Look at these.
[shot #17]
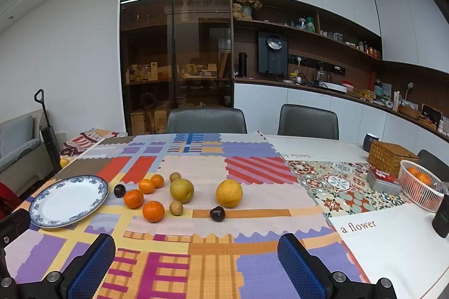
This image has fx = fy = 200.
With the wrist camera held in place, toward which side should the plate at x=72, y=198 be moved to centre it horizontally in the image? right
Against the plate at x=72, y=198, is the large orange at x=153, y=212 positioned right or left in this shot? right
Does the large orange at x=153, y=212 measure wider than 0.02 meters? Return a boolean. true
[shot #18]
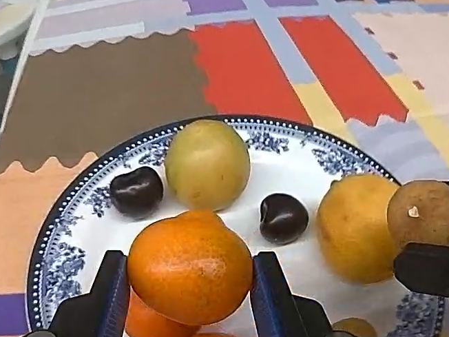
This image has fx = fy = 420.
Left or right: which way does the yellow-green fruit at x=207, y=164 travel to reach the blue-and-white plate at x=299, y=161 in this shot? right
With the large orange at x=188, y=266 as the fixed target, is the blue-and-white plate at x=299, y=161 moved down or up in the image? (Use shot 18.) down
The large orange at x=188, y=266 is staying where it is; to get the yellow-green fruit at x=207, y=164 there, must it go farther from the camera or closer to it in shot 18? closer
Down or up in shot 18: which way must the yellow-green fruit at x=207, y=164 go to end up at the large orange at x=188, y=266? down
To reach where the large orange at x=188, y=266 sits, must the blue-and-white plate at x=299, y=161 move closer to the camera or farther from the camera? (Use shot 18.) closer
